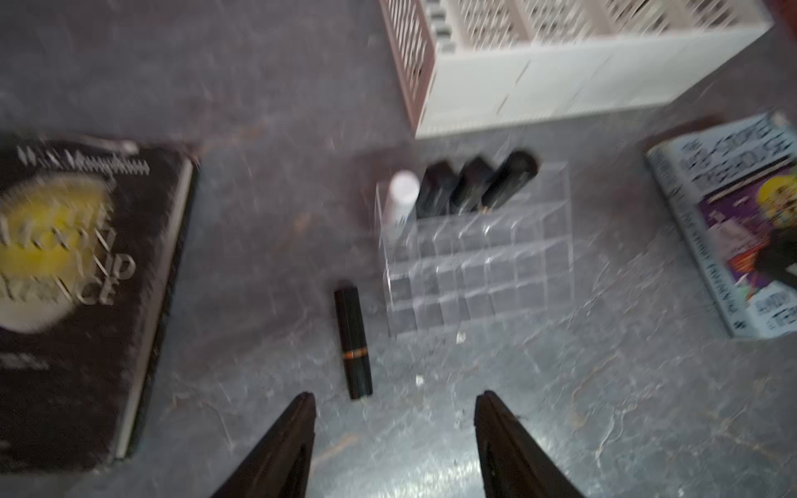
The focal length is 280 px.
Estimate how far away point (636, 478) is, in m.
0.231
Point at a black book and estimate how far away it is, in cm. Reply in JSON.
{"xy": [95, 198], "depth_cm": 21.4}
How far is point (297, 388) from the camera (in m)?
0.217
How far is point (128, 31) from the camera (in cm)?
27.5
